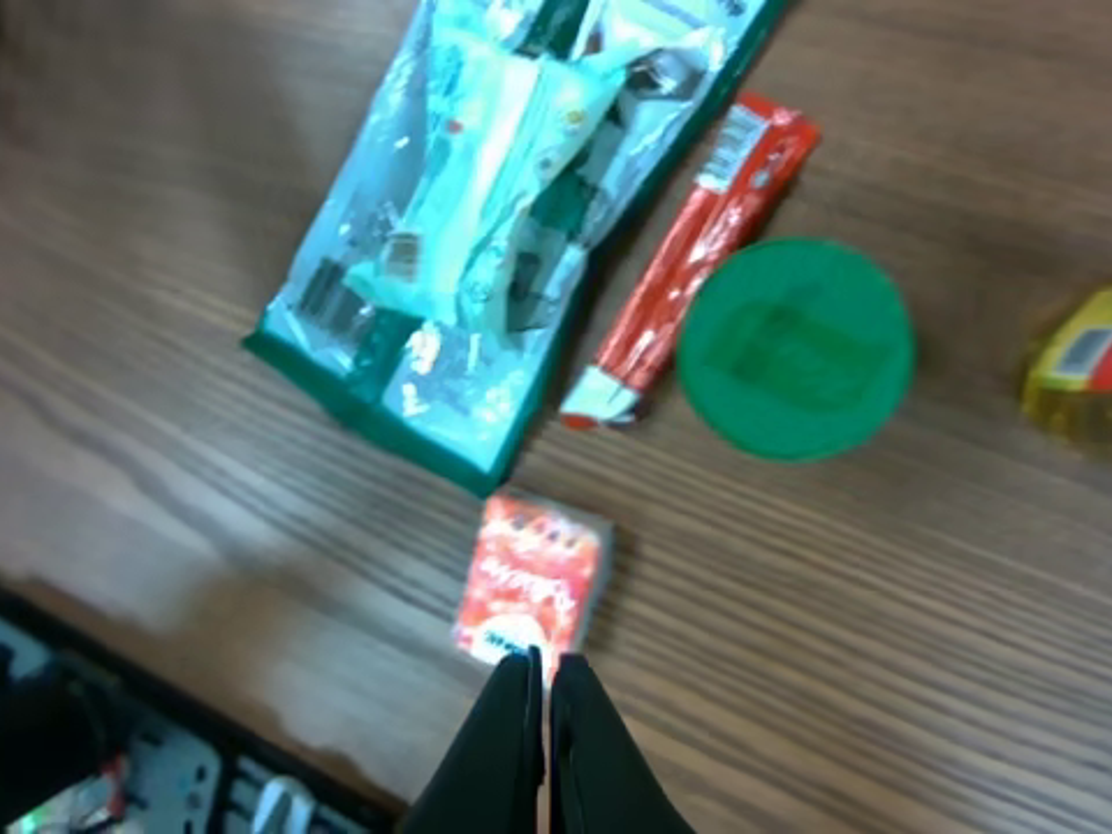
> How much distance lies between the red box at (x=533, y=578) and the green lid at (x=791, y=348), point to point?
15.2 centimeters.
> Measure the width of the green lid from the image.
6.6 centimeters.
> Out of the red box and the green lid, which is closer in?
The green lid.
